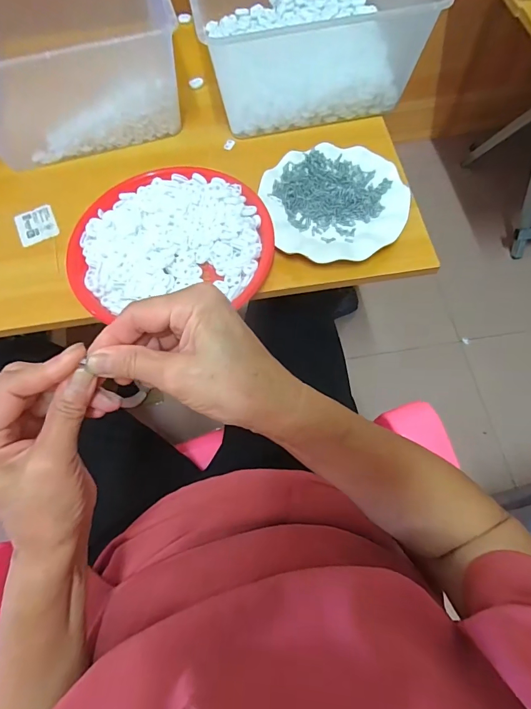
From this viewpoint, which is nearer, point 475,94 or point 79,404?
point 79,404

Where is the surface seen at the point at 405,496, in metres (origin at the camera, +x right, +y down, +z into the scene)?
(0.095, 0.096, 0.274)

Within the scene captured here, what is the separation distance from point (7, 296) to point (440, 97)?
1.15 meters

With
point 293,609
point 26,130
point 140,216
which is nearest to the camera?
point 293,609

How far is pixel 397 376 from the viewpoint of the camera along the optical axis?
93.8 centimetres

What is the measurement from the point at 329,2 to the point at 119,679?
0.84 m

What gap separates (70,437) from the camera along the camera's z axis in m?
0.23

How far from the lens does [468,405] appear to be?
2.866 ft

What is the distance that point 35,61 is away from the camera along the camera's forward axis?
439mm

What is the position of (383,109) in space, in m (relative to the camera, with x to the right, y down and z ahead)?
(0.166, -0.346, 0.570)

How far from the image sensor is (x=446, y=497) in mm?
280

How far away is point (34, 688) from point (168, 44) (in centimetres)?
61.9

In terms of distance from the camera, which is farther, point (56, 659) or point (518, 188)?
point (518, 188)

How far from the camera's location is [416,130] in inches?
46.38

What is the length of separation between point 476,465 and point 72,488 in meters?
0.82

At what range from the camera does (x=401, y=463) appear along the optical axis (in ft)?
0.91

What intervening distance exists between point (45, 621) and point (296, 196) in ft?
1.57

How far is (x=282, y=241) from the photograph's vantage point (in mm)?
474

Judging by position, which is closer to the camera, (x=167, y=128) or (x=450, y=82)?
(x=167, y=128)

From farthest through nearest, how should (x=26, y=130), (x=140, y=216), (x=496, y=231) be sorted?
(x=496, y=231)
(x=26, y=130)
(x=140, y=216)

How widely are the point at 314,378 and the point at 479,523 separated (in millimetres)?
444

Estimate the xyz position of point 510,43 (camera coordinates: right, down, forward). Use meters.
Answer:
(0.546, -0.694, 0.901)

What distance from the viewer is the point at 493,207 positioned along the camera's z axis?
41.95 inches
